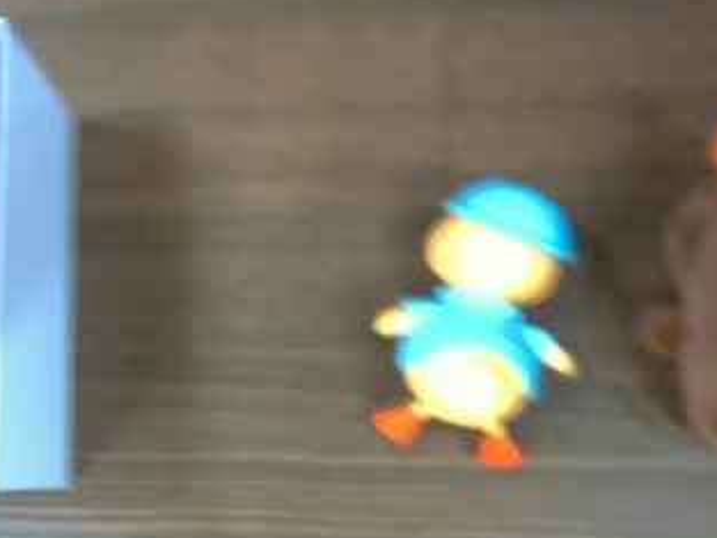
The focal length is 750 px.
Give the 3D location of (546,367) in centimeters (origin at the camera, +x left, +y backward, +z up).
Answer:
(-8.2, -34.9, -4.5)

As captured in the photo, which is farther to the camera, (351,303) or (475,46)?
(475,46)

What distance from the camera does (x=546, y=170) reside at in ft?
1.227

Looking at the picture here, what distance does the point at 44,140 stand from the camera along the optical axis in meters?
0.328

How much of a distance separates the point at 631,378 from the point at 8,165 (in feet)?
0.922

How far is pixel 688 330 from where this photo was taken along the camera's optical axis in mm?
326

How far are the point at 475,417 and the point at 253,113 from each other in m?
0.184

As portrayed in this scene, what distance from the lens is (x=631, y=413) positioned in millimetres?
345

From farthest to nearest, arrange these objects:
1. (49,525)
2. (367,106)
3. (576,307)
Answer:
(367,106)
(576,307)
(49,525)

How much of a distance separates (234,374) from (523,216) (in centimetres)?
14.2

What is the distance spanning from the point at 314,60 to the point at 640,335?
20.1cm

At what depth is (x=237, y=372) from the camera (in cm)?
34.1

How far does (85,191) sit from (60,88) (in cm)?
6.1

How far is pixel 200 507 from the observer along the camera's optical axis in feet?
1.064

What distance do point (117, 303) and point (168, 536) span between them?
0.113 meters

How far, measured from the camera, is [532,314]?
0.355m

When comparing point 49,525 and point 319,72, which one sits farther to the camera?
point 319,72

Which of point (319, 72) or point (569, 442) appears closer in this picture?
point (569, 442)

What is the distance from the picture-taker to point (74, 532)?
318mm

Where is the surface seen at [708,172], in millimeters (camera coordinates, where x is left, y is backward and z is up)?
(-157, -376, 43)

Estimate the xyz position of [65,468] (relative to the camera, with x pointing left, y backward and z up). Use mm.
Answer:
(134, -320, -92)

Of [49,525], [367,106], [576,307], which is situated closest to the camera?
[49,525]

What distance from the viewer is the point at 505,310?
12.59 inches
